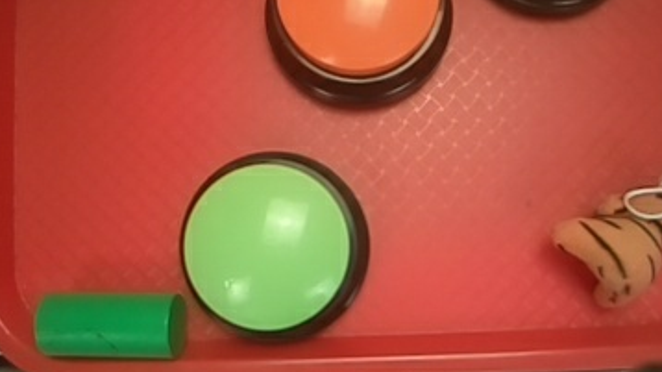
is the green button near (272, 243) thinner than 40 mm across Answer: Nope.
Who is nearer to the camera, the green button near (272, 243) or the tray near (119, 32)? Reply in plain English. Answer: Closer: the green button
